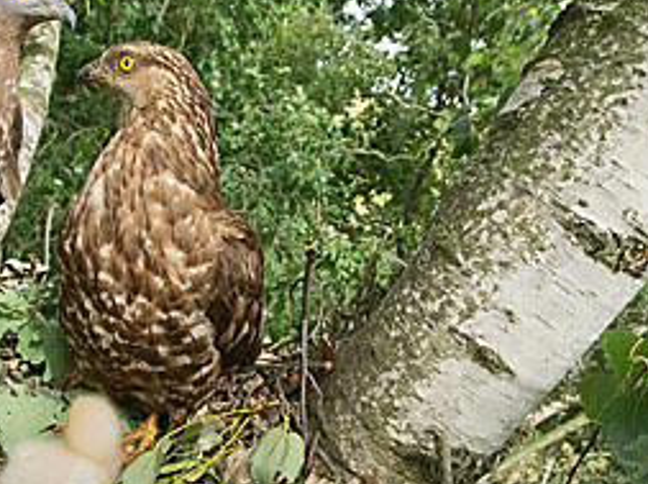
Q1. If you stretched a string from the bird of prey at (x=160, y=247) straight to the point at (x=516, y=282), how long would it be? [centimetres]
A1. It comes to 38.3 cm.

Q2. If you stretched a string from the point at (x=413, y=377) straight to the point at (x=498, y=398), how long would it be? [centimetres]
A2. It comes to 6.6 cm.

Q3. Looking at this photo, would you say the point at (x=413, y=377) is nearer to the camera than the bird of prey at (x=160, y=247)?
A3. yes

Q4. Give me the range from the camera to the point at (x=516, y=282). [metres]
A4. The depth is 0.620 m.

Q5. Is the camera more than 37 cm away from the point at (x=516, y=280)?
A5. yes

